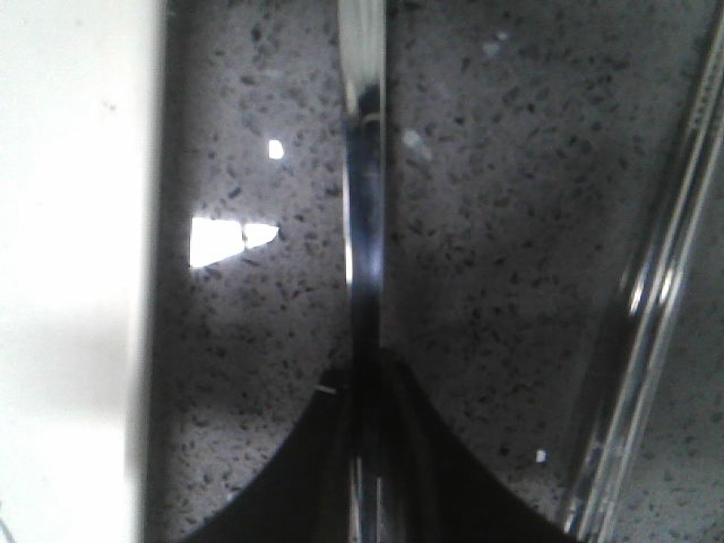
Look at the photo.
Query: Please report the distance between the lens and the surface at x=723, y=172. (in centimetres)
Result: 11.5 centimeters
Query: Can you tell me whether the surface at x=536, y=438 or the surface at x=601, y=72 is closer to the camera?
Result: the surface at x=601, y=72
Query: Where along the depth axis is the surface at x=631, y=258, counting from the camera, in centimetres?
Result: 11.9 centimeters
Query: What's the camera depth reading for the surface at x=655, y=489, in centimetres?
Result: 13.4 centimeters
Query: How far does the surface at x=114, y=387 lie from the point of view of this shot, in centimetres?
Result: 12.0 centimeters
